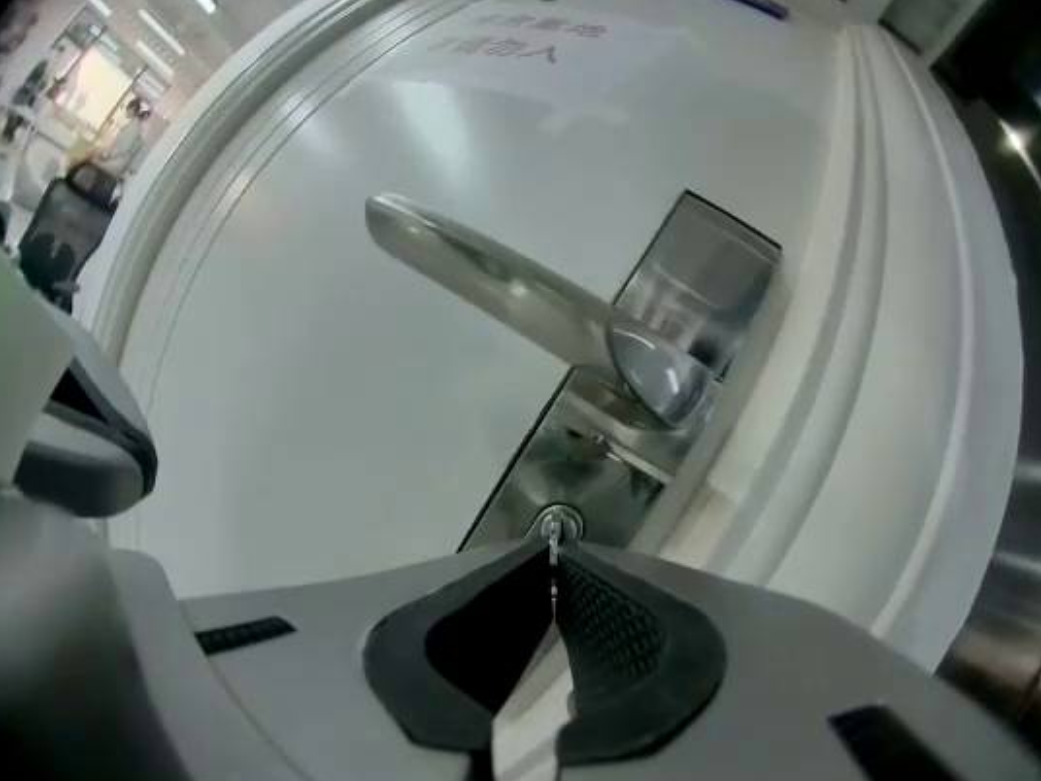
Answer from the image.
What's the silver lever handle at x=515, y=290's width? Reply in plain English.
The breadth of the silver lever handle at x=515, y=290 is about 2.0 centimeters.

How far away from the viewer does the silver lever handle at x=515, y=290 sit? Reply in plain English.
The silver lever handle at x=515, y=290 is at a depth of 7.9 centimeters.

